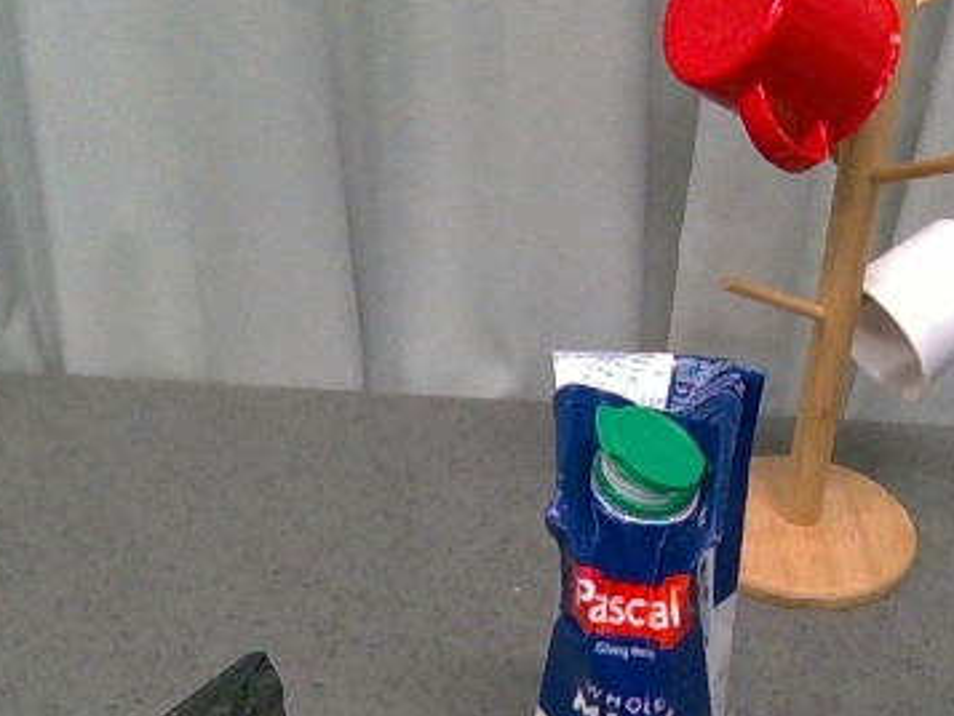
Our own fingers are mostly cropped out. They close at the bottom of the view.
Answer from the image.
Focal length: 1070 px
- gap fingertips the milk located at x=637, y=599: 0.196 metres
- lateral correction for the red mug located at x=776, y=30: Right
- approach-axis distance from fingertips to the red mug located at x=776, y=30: 0.340 metres
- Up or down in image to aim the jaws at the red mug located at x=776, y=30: Up
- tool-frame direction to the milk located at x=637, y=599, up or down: Down
